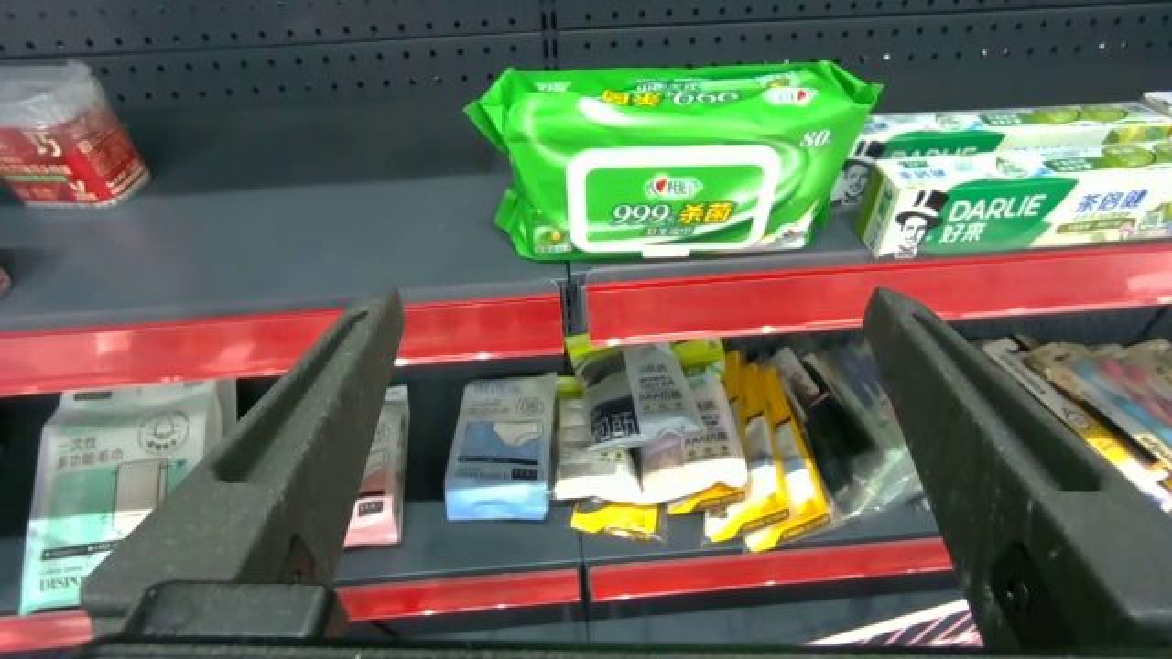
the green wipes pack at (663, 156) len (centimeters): 15.4
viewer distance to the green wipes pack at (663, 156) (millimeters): 271
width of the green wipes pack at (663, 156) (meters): 0.095
